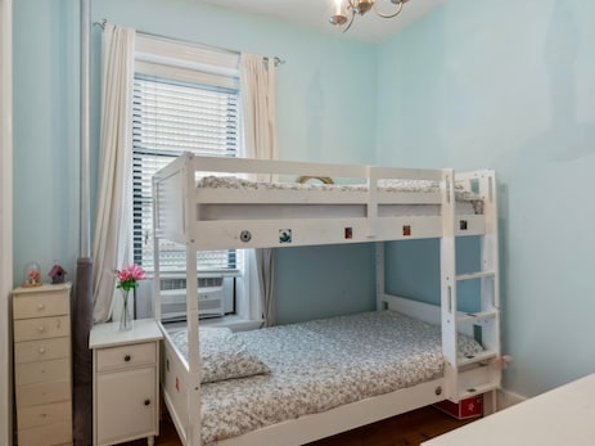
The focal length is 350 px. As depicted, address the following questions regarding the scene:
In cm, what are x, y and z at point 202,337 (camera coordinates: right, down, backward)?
(-57, 67, -201)

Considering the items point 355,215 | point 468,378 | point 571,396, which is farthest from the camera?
point 468,378

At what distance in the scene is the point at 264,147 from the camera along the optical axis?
2698 millimetres

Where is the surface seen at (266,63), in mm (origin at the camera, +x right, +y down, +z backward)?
(-261, -1278, -2807)

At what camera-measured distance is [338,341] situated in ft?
7.98

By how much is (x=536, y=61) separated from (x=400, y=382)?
2130mm

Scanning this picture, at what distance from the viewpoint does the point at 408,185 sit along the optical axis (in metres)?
2.23

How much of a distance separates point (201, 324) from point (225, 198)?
1425 millimetres

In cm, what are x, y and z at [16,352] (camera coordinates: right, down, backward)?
(-154, 71, -174)

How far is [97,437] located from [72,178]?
1.56 meters

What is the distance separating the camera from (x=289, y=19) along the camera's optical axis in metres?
2.94

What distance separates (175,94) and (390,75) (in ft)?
6.44

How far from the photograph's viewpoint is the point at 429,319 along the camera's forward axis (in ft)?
9.57

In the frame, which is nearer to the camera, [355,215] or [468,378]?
[355,215]

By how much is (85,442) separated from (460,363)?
2222 millimetres

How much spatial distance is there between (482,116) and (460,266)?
1.10 meters

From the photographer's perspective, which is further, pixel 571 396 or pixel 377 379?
pixel 377 379

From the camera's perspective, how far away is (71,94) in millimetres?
2132

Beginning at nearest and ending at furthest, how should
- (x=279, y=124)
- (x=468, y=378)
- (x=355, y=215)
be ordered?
(x=355, y=215)
(x=468, y=378)
(x=279, y=124)

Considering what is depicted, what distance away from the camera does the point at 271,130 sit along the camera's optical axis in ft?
9.06

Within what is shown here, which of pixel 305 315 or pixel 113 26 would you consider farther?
pixel 305 315

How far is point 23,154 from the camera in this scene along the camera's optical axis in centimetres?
200

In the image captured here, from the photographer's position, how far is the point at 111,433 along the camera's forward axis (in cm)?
186
